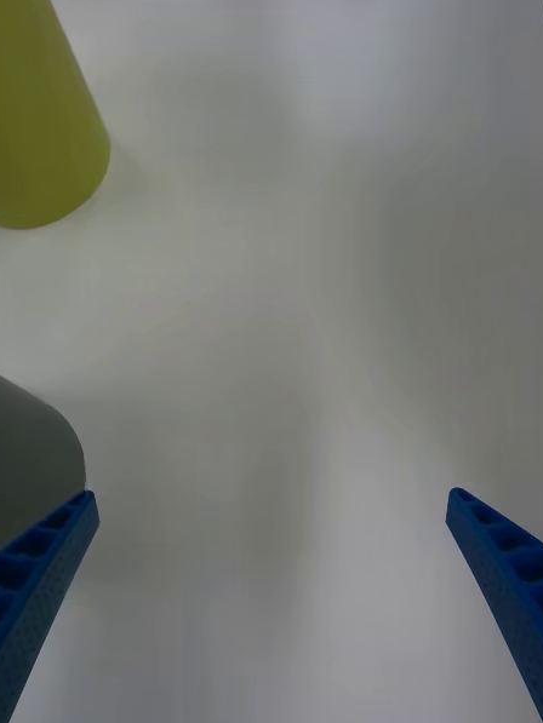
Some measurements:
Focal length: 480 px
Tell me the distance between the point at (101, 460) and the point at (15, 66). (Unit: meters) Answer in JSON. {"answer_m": 0.292}
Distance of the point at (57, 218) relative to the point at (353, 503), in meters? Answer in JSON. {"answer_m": 0.377}
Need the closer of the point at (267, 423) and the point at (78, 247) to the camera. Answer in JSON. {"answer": "point at (267, 423)"}
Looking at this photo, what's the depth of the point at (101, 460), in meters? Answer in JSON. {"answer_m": 0.385}
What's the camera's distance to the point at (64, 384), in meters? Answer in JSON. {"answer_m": 0.411}
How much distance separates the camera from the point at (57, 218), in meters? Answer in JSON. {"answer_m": 0.460}
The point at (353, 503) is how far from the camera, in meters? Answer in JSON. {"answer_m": 0.355}
